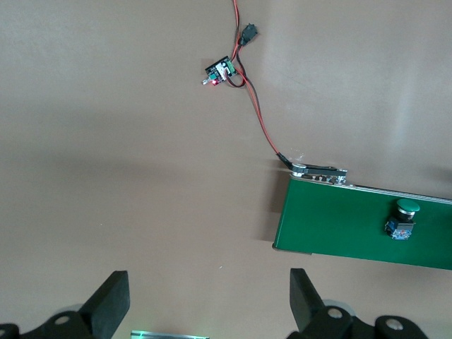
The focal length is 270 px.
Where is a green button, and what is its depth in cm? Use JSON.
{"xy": [407, 205], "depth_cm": 53.6}
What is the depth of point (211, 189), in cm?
58.4
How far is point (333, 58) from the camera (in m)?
0.523
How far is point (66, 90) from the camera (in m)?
0.512
